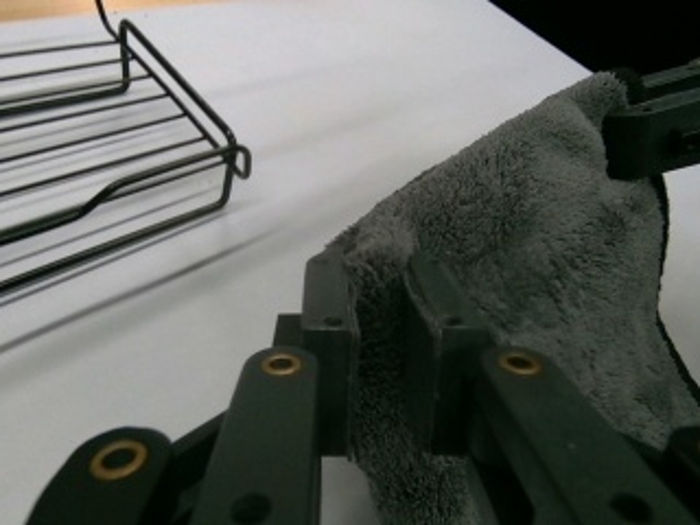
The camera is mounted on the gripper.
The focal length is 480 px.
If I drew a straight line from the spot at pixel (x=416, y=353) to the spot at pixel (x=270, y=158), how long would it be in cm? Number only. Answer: 21.1
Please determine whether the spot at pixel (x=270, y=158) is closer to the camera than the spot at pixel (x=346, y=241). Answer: nope
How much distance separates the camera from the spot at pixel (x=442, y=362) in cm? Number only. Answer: 7.5
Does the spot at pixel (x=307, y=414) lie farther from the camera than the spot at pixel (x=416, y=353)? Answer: nope
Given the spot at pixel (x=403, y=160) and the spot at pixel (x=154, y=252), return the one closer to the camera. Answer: spot at pixel (x=154, y=252)
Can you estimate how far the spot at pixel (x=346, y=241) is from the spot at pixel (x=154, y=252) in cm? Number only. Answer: 13.9
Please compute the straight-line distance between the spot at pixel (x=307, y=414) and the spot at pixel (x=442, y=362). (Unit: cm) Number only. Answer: 2.5
